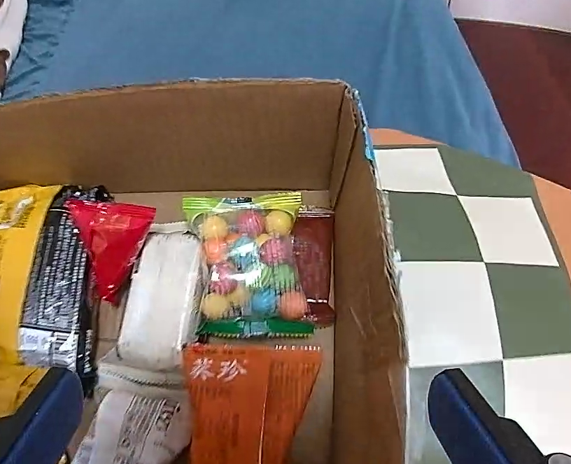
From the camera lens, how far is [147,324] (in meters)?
0.256

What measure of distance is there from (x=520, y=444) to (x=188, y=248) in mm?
240

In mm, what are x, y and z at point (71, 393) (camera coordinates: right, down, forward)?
(-54, 41, 95)

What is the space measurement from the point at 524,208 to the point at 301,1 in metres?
0.828

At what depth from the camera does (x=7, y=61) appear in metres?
0.981

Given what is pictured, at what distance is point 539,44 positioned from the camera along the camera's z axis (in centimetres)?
154.2

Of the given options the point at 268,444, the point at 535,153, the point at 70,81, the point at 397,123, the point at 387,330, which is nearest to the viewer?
the point at 387,330

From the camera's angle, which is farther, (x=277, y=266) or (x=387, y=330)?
(x=277, y=266)

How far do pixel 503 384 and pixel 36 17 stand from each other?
1.492m

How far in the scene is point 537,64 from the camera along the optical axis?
148.0cm

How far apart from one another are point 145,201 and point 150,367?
131 millimetres

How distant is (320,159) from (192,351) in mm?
149

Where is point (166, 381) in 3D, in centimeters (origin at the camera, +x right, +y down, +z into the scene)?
(-7.3, 9.4, 25.1)

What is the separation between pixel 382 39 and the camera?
826mm

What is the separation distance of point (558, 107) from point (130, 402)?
5.644 feet

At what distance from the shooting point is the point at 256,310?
0.254m

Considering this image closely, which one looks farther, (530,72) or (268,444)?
(530,72)

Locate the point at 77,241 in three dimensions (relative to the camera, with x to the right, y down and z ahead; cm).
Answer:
(-14.7, 0.6, 28.0)

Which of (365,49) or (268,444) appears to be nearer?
(268,444)

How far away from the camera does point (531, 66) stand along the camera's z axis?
147.3cm

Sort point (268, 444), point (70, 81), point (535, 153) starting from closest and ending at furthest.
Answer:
1. point (268, 444)
2. point (70, 81)
3. point (535, 153)

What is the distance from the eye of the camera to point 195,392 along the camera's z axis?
233 millimetres

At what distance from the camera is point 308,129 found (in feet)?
0.864
